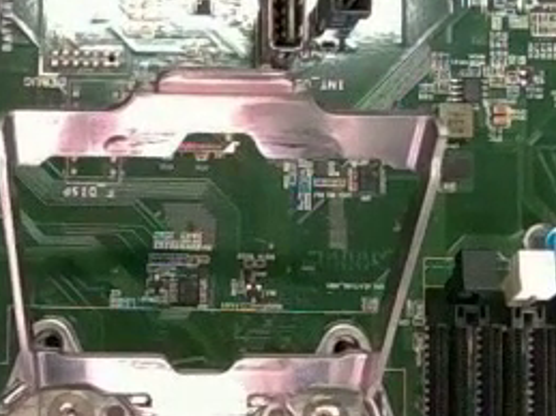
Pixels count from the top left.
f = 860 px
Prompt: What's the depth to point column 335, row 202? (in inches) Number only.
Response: 6.6

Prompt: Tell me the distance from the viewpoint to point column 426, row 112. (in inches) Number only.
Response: 6.8

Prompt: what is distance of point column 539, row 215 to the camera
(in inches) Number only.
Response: 6.9

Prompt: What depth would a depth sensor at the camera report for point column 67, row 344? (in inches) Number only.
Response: 6.1

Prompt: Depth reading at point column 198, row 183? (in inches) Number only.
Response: 6.4

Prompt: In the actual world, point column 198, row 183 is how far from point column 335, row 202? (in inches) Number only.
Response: 1.0

